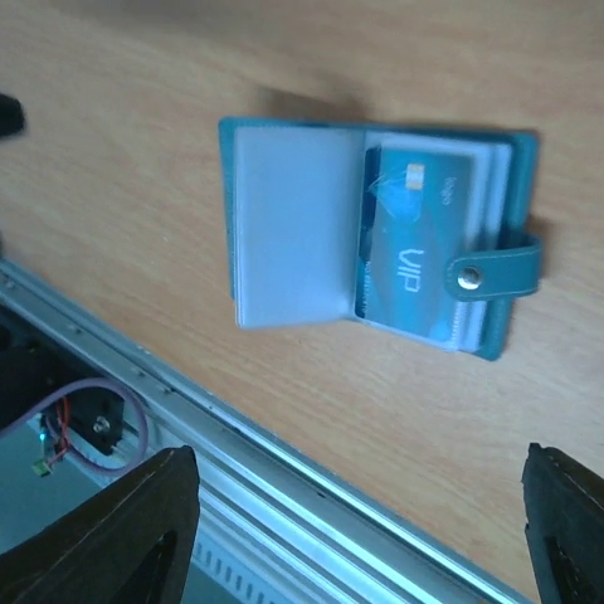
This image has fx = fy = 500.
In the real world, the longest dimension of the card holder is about 14 centimeters.
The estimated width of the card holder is 10 centimeters.
